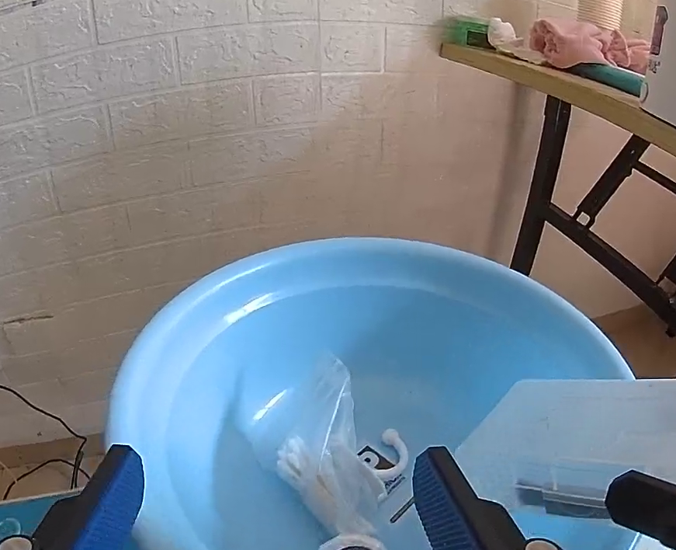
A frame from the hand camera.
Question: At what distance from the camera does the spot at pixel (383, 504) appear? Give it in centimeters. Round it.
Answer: 24 cm

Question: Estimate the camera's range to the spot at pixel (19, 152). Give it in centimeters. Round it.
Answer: 53 cm

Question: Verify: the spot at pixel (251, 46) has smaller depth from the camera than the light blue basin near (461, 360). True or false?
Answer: false

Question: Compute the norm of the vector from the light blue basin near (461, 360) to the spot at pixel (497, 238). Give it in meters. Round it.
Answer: 0.67 m

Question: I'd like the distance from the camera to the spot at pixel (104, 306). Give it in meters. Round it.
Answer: 0.69 m

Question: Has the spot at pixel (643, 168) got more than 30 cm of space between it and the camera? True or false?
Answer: true

